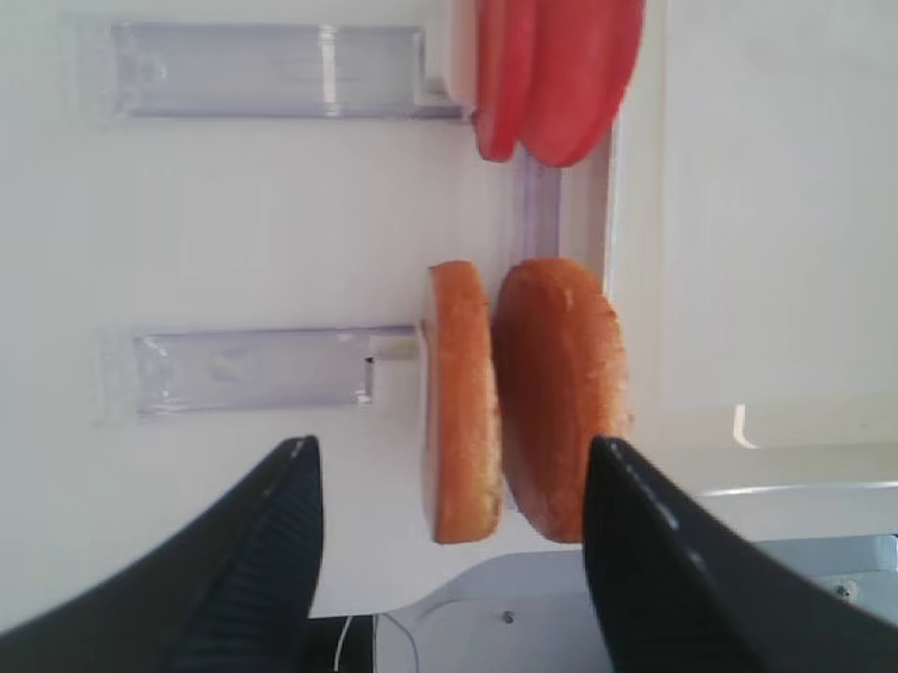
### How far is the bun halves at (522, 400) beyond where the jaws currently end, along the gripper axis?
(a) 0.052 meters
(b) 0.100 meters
(b)

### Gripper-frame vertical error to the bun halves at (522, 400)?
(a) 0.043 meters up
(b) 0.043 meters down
(b)

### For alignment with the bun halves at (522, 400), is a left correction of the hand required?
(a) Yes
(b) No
(b)

